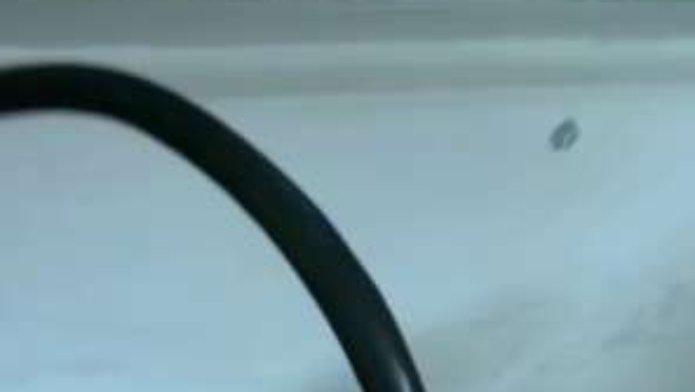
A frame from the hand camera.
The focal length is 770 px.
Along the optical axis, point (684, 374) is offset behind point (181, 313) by 21.6 centimeters.
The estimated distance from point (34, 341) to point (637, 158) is 35.1 centimeters.
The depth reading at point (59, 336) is 41.1 centimeters.
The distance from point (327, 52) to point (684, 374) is 47.5 centimeters.
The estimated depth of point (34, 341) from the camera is 40.8 centimeters.
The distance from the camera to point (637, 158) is 44.7 centimeters.
